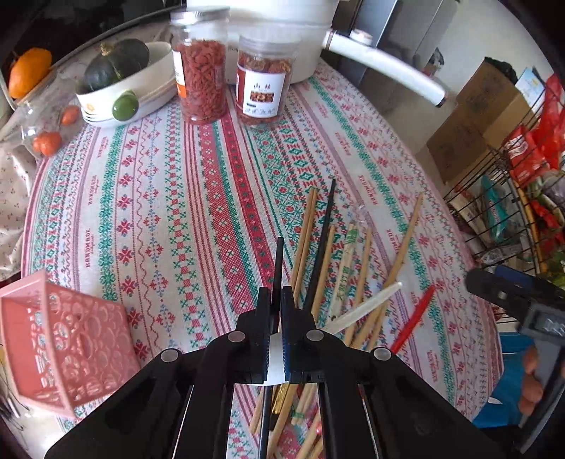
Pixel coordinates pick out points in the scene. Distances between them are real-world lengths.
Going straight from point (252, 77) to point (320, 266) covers 19.2 cm.
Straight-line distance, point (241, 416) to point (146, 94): 35.0 cm.
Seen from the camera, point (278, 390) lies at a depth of 14.3 cm.
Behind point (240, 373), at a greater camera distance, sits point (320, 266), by 12.3 cm.
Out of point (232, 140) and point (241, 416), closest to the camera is point (241, 416).
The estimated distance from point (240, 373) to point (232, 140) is 23.4 cm.
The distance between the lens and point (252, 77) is 16.9 cm.
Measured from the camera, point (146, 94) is 18.5 cm away.
